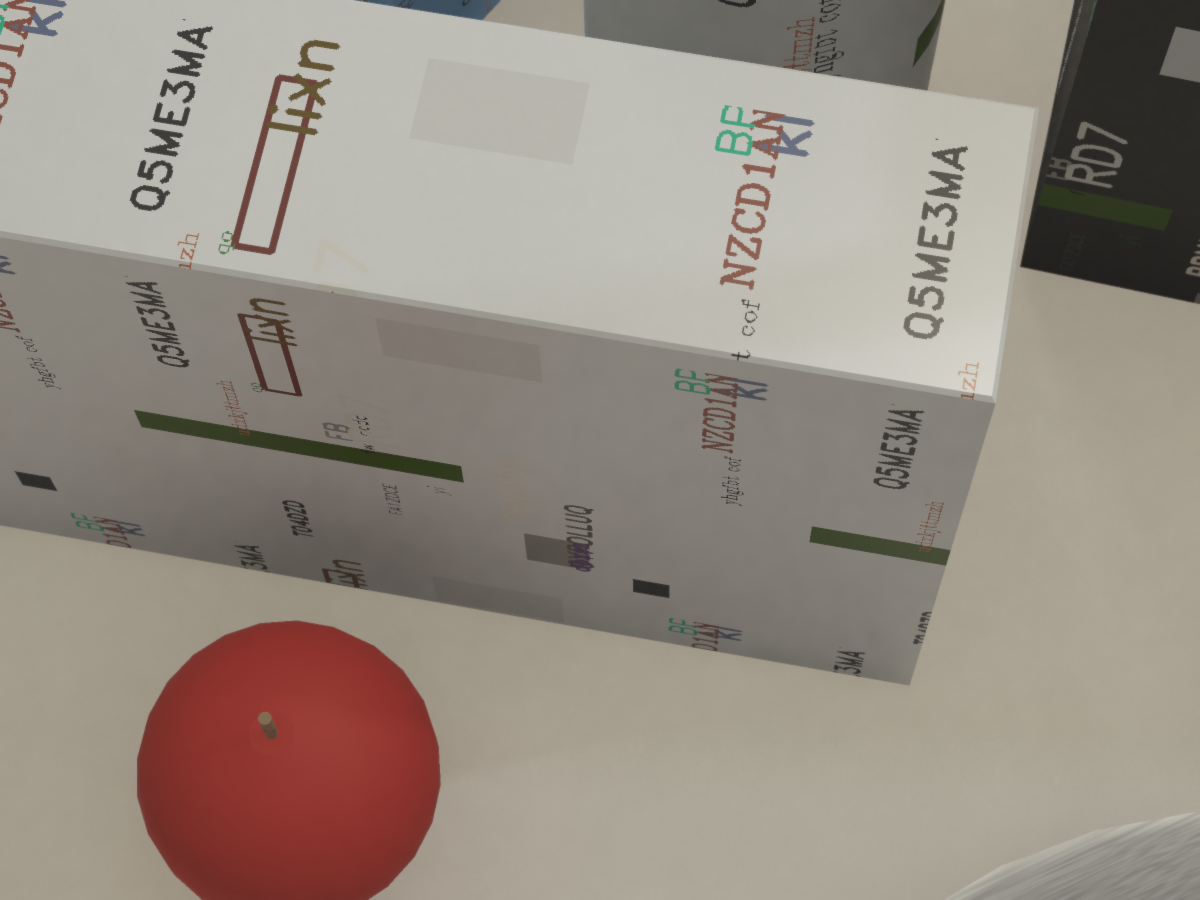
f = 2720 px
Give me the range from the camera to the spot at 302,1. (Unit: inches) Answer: 18 inches
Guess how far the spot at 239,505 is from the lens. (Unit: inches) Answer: 22 inches
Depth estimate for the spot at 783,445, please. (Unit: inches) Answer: 18 inches
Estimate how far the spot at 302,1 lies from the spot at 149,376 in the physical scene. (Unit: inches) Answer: 3 inches
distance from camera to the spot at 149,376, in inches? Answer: 19 inches
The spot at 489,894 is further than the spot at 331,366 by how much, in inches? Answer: 4 inches
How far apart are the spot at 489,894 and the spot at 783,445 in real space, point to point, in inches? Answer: 6 inches
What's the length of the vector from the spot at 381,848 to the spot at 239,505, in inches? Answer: 3 inches
